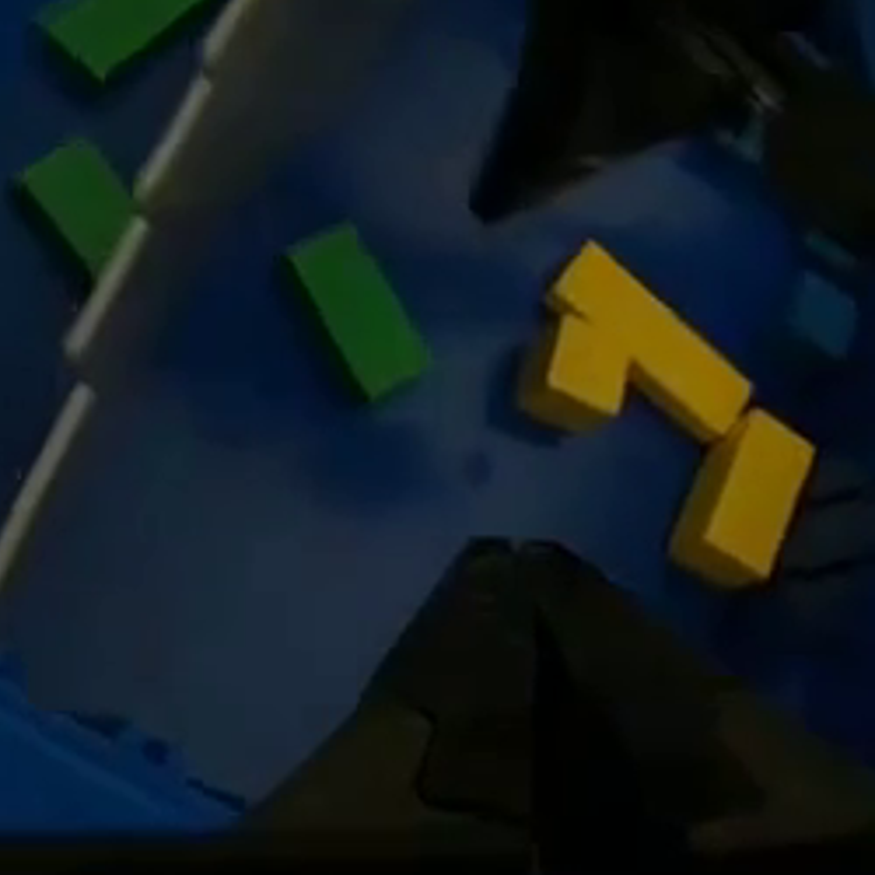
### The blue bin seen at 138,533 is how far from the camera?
0.365 metres.

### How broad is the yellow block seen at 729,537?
0.036 metres.

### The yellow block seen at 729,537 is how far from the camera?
0.415 metres.

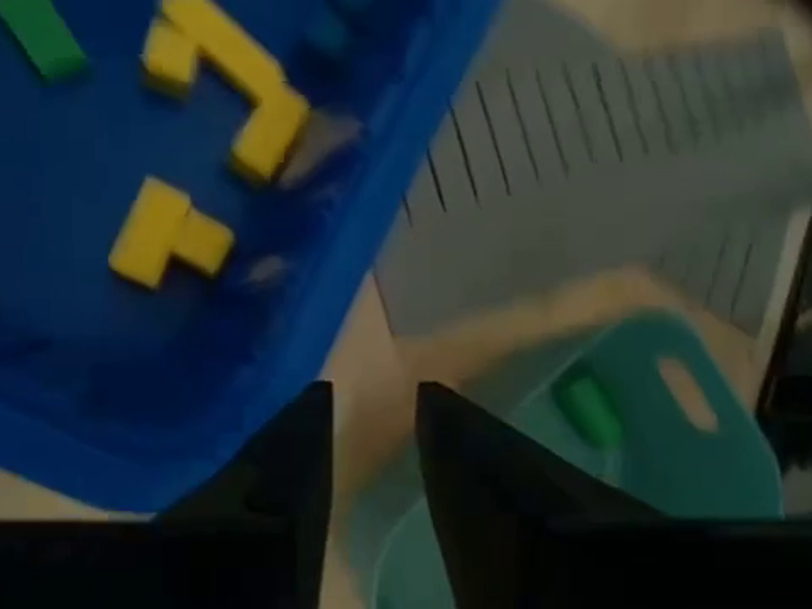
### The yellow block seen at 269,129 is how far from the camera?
0.367 metres.

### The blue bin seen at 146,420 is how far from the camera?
0.180 metres.

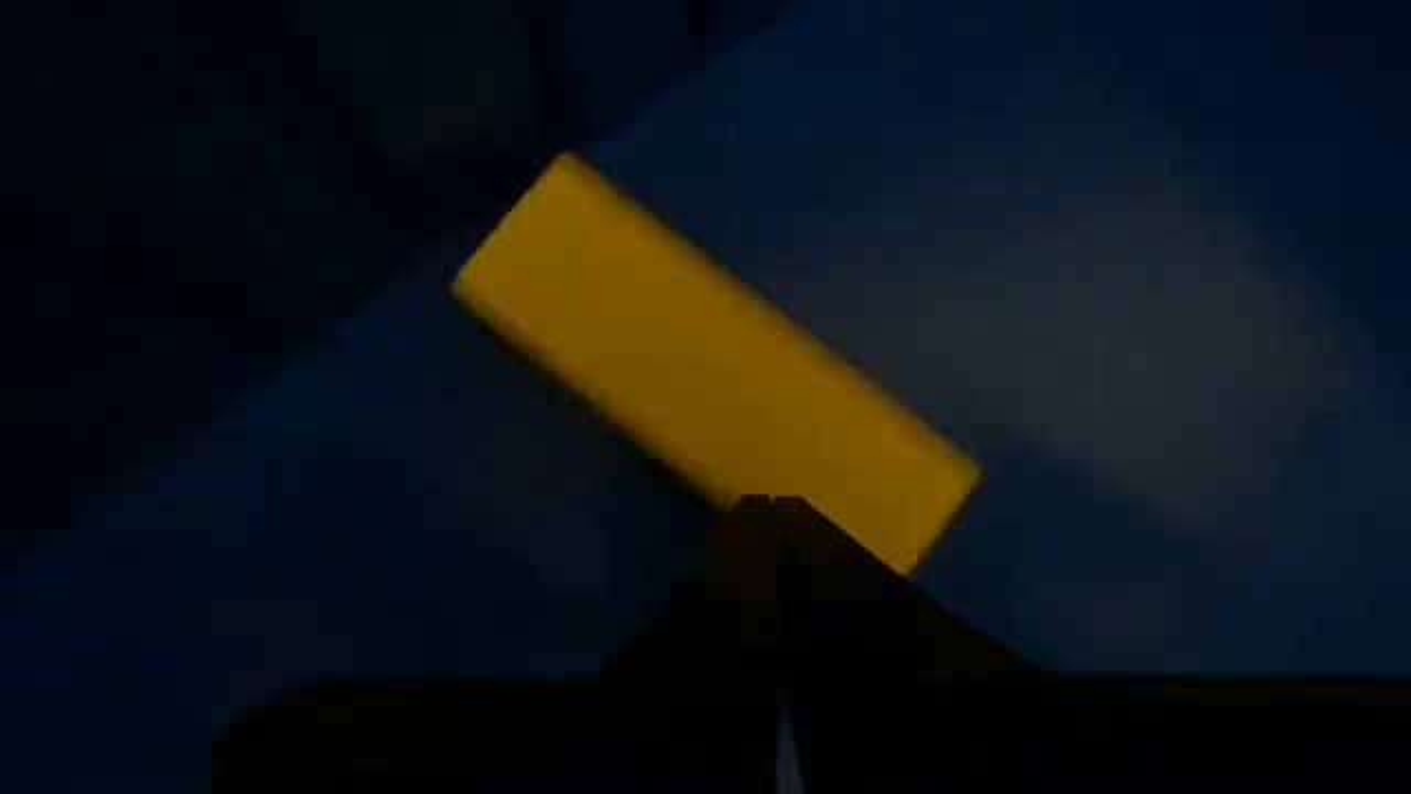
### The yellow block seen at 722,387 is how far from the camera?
0.112 metres.

